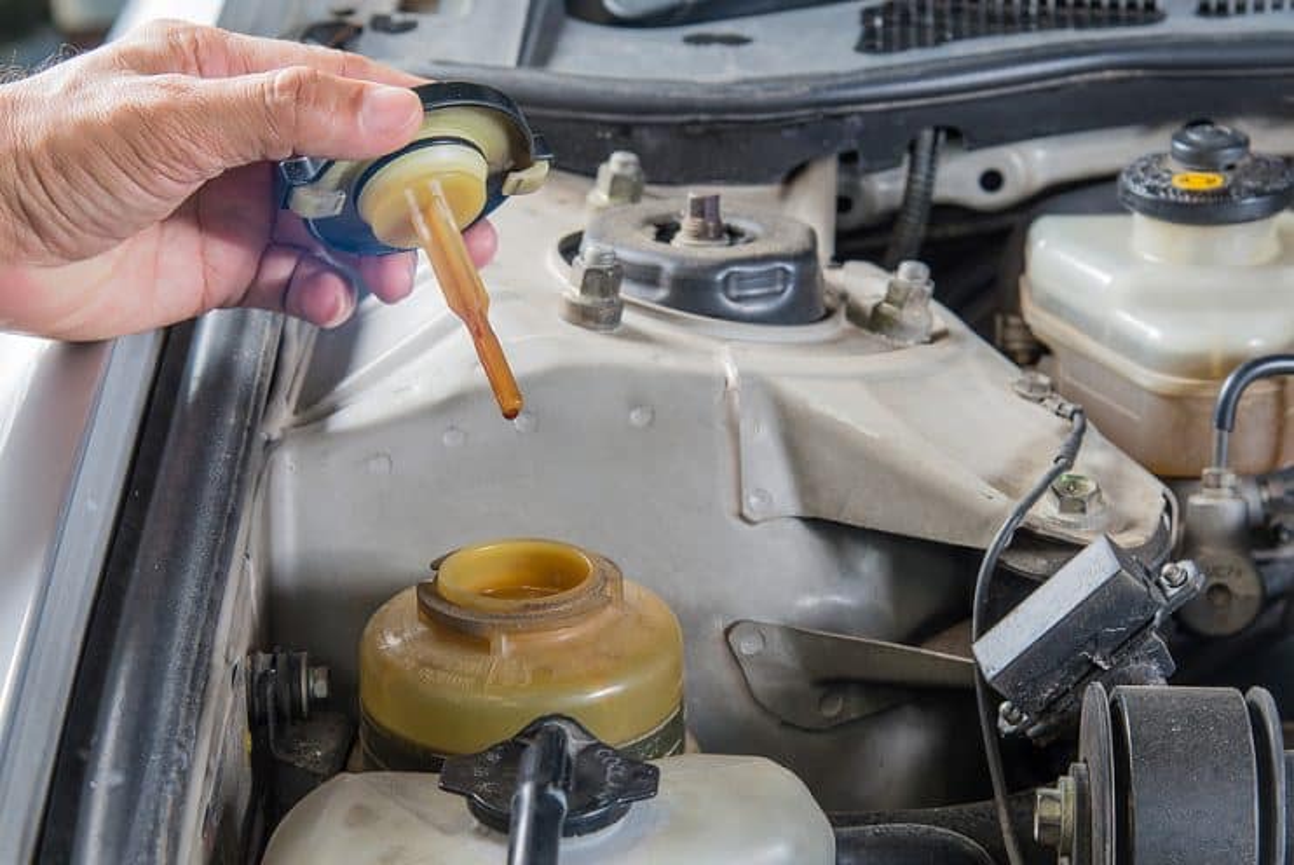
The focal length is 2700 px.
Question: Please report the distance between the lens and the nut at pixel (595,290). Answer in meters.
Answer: 0.983 m

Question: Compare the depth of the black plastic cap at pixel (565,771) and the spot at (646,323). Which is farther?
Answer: the spot at (646,323)

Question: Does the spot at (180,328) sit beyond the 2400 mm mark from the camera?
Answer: no

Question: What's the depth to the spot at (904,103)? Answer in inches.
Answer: 48.4 in

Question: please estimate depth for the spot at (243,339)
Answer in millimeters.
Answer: 949 mm

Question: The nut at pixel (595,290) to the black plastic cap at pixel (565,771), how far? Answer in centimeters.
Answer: 24.9 cm

